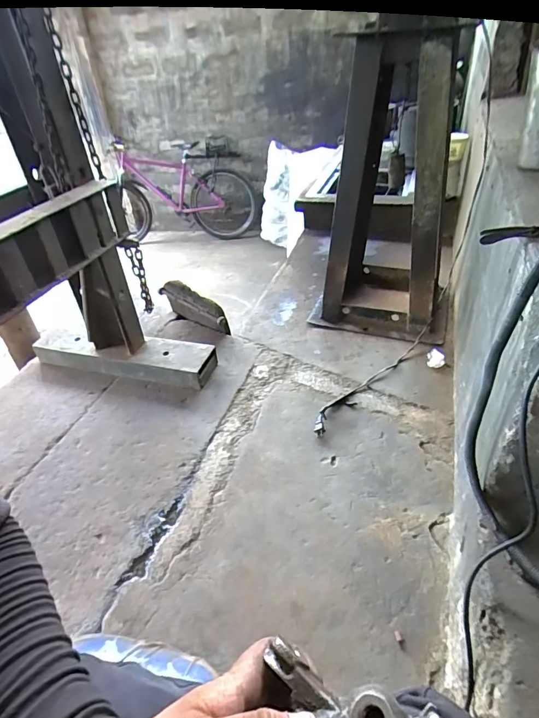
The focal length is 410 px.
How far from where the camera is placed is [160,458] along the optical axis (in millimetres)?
976

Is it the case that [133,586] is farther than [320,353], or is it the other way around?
[320,353]

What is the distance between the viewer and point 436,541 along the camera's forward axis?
759 millimetres

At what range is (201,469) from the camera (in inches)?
37.21

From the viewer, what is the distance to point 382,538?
77.5cm

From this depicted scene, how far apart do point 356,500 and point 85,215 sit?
83.2 centimetres

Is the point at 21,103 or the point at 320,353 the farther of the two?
the point at 320,353

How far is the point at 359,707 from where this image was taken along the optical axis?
0.198m

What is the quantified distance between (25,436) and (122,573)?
1.655ft

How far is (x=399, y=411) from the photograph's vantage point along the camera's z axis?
101.8 centimetres

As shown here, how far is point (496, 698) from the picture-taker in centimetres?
43.4

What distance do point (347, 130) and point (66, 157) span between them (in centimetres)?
65.8

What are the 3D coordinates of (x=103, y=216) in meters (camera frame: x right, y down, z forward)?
(-0.376, -0.324, 0.932)

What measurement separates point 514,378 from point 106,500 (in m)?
0.819

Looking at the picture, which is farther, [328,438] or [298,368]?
[298,368]

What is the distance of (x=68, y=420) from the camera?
110.6 cm

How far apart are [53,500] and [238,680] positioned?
84.1cm

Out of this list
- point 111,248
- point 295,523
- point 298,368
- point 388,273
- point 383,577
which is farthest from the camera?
point 388,273

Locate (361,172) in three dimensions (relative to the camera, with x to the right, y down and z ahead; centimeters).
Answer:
(24.6, -49.7, 109.9)

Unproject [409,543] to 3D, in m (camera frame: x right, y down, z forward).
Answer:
(0.260, 0.342, 0.762)

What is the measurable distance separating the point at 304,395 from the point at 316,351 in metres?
0.200

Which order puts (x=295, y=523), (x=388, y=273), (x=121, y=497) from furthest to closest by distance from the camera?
1. (x=388, y=273)
2. (x=121, y=497)
3. (x=295, y=523)

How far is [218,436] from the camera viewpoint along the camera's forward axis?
39.98 inches
